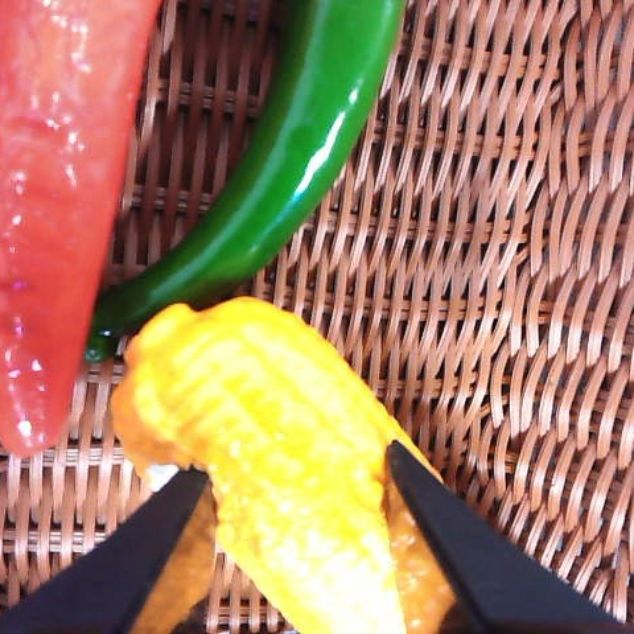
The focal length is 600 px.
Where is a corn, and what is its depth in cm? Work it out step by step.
Location: (281, 462)
Edge pixels: (221, 548), (373, 394)
Size in pixels = sqrt((373 - 221)^2 + (548 - 394)^2) = 216 px
Real size: about 4.3 cm
Depth = focal length * real size / size in pixels = 600 * 4.3 / 216 = 11.9 cm
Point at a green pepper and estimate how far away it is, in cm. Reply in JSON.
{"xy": [281, 159], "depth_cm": 12.4}
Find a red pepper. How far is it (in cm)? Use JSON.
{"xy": [44, 198], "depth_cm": 11.5}
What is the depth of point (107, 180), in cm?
12.1
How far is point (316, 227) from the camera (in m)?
0.158
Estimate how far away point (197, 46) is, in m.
0.145
